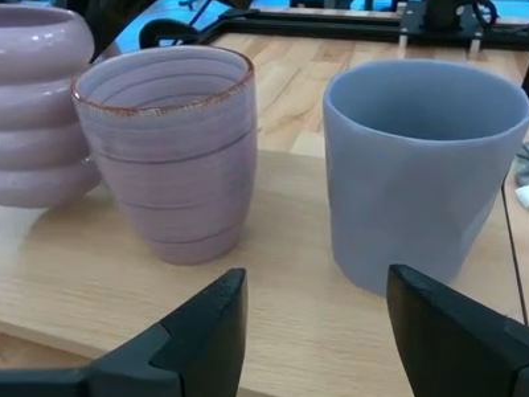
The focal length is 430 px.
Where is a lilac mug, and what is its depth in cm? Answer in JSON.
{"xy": [169, 139], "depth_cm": 18.4}
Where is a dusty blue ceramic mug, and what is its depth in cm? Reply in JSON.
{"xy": [427, 119], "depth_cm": 23.1}
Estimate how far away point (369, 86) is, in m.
0.22
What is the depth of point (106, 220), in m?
0.29
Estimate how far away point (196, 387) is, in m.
0.06
